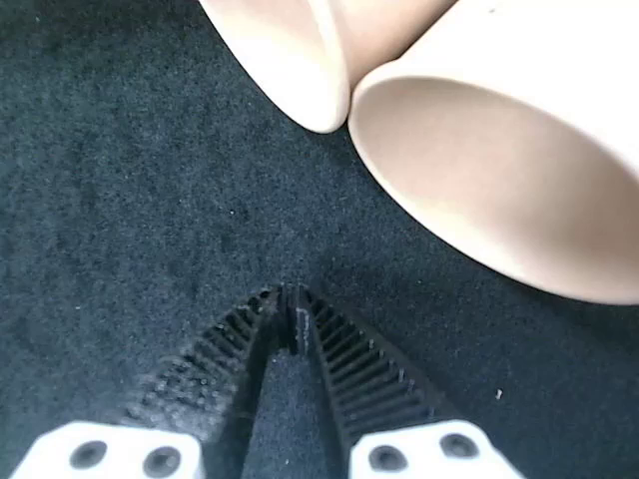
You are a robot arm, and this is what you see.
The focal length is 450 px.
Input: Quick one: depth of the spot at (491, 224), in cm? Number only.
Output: 13.0
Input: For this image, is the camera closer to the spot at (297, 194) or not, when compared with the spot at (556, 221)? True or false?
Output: false
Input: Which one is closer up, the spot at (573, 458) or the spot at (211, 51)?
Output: spot at (573, 458)
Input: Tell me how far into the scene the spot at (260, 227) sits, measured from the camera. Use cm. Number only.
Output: 15.8
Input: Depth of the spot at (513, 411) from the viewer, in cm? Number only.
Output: 14.0
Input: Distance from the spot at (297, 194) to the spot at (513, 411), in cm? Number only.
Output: 9.7
